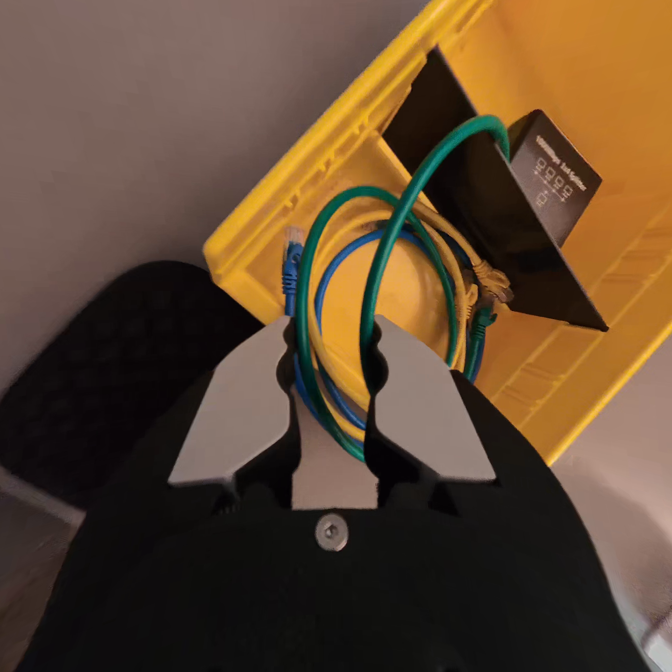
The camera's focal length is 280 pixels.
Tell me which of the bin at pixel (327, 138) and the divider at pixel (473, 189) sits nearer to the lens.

the bin

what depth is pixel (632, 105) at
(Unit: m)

0.198 m

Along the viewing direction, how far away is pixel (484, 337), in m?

0.257 m

